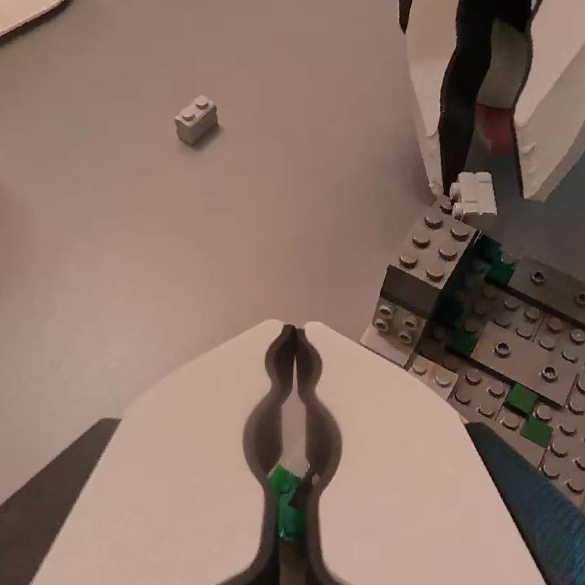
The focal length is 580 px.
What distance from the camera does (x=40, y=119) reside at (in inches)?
9.63

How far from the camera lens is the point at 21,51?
0.873 ft

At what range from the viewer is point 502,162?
242 millimetres

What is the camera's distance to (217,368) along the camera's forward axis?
0.351 feet

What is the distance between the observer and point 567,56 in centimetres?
15.5

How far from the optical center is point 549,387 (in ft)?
0.593

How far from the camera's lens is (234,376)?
10.4cm

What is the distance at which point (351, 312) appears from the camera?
200 mm
